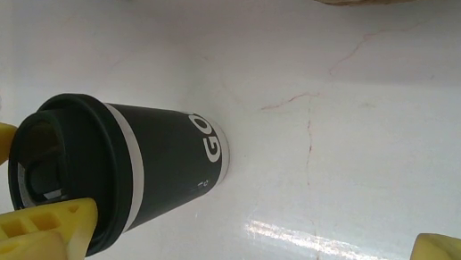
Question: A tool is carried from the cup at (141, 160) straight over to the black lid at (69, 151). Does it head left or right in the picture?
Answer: left

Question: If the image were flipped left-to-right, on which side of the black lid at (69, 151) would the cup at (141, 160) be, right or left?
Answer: left

